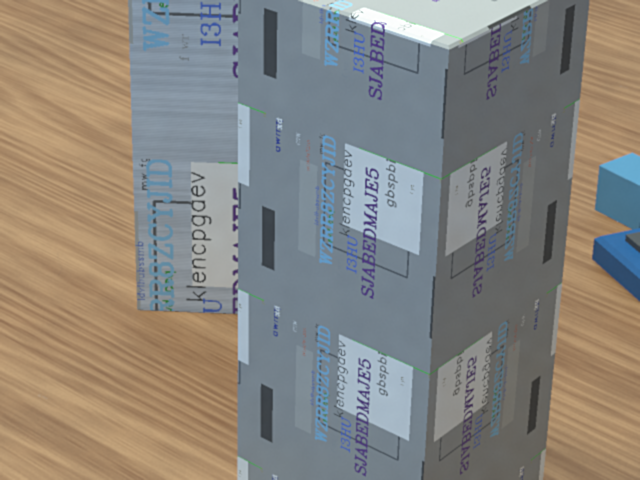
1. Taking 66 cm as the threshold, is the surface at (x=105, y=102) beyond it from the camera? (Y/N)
Y
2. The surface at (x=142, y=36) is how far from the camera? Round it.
71 cm
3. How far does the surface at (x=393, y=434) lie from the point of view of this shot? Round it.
57 cm
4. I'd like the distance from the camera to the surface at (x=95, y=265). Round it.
80 cm
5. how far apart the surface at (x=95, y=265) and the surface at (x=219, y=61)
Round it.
13 cm
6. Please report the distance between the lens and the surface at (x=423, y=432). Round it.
56 cm
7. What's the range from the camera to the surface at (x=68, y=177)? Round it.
87 cm
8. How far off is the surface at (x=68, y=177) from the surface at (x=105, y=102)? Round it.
8 cm
